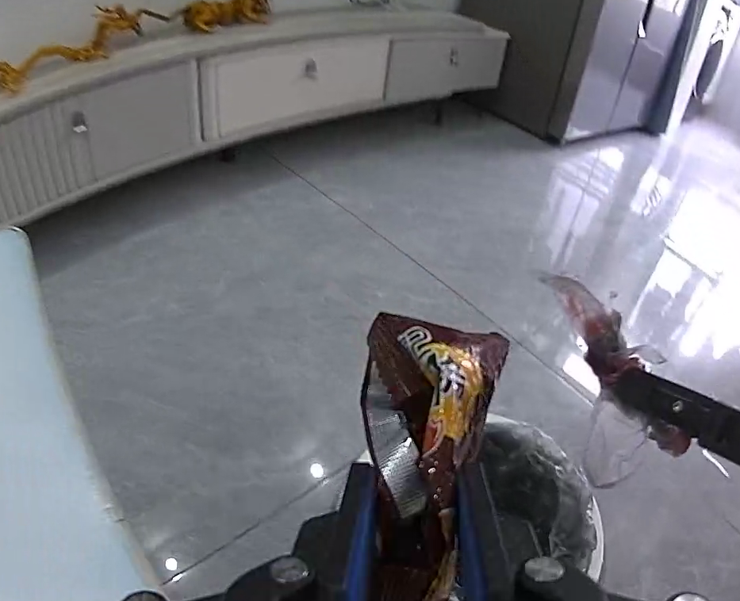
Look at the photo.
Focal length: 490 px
(1) Relative to the surface at (x=296, y=280), how far back does the surface at (x=312, y=202) sit? Tell me briefly.
Solution: The gap is 0.24 metres.
(2) Tell me if the surface at (x=59, y=169) is beyond 2.2 metres from the camera.
Solution: No
(3) Depth-wise, the surface at (x=457, y=214) or the surface at (x=525, y=13): which comes first? Tell me briefly.
Solution: The surface at (x=457, y=214) is in front.
(4) I'm trying to figure out how much farther back the surface at (x=466, y=28) is than the surface at (x=249, y=185). Any idea? Tell me briefly.
Solution: Roughly 0.21 metres farther from the camera.
(5) Find the distance between the surface at (x=525, y=13) and the surface at (x=249, y=185). Tell me briefly.
Solution: Around 1.22 metres, point to point.
